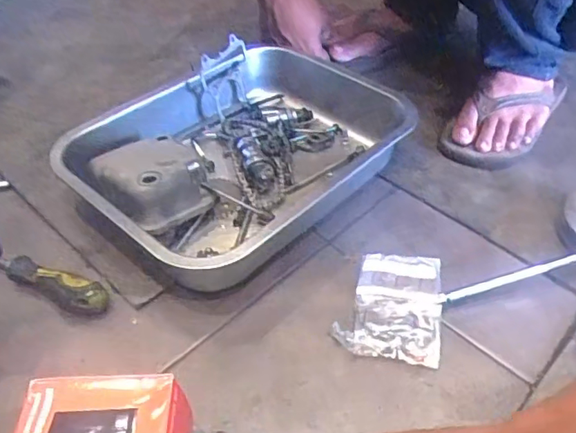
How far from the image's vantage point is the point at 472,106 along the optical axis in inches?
26.48

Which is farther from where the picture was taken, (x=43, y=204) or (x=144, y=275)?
(x=43, y=204)

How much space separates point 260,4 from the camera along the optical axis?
813mm

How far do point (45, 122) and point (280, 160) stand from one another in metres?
0.34

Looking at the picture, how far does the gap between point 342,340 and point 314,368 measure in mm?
35

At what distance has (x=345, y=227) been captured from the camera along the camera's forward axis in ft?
1.94

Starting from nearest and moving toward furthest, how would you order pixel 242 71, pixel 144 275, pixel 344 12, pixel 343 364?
pixel 343 364, pixel 144 275, pixel 242 71, pixel 344 12

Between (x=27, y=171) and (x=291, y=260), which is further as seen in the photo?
(x=27, y=171)

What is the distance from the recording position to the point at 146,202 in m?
0.53

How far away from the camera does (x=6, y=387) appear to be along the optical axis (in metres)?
0.46

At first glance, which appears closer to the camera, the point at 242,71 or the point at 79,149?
the point at 79,149

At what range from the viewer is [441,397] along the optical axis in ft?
1.49

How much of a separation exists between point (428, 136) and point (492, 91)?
9.5cm

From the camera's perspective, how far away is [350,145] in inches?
26.83

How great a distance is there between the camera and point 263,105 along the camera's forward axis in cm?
75.6

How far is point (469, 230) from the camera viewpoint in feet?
1.93

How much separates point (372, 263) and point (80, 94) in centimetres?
51.9

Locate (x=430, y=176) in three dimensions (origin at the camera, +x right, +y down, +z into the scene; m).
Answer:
(0.172, -0.049, 0.657)

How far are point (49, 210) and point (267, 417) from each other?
35.0 centimetres

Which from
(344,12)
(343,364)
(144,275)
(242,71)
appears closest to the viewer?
(343,364)

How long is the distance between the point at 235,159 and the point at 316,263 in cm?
16.6

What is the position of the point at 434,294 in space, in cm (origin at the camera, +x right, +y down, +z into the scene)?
(13.6, 7.2, 50.2)

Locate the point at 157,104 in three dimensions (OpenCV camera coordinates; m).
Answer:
(-0.158, -0.135, 0.659)
